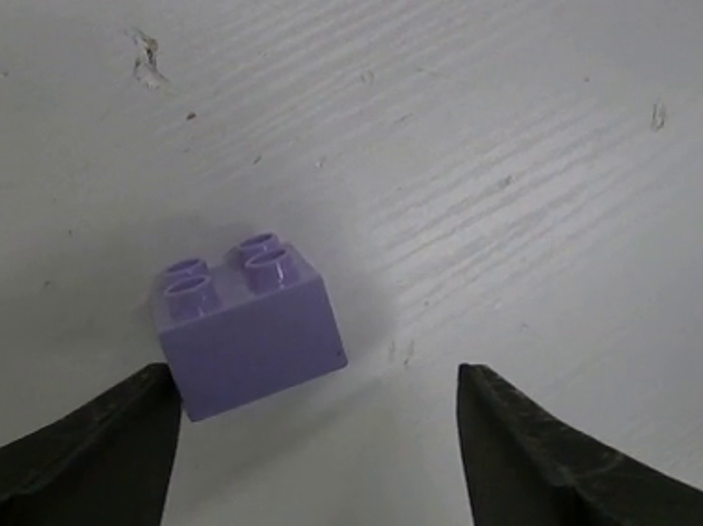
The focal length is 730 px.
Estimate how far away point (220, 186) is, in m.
0.15
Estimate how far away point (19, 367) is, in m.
0.15
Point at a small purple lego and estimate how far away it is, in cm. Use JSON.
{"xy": [250, 326], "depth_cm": 13.3}
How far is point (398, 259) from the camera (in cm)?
16.9
